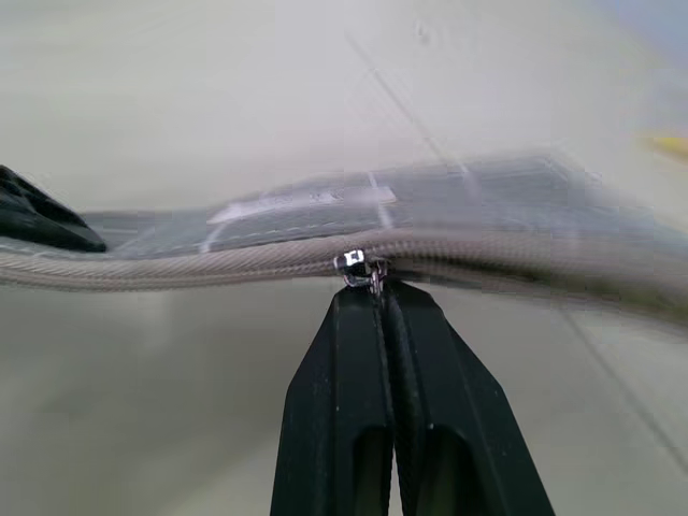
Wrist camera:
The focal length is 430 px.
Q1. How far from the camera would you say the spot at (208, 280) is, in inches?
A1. 4

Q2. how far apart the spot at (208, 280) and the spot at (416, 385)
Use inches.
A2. 2

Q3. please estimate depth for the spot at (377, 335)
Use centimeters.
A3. 7

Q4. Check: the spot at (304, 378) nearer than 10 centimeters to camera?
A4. yes

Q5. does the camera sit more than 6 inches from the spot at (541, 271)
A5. no

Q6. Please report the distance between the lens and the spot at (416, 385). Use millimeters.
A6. 63

